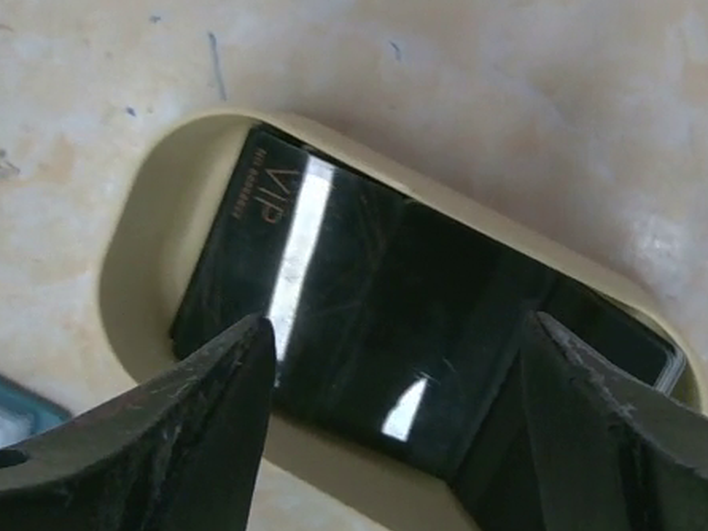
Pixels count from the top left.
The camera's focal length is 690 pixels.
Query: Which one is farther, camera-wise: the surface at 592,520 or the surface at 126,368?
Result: the surface at 126,368
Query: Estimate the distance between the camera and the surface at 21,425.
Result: 28.8 cm
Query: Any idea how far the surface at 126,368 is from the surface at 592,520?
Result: 18.1 cm
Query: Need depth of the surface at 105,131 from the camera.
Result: 26.7 cm
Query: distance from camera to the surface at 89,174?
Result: 27.3 cm
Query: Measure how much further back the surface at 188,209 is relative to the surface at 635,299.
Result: 5.2 cm
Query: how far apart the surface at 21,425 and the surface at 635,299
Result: 23.9 cm
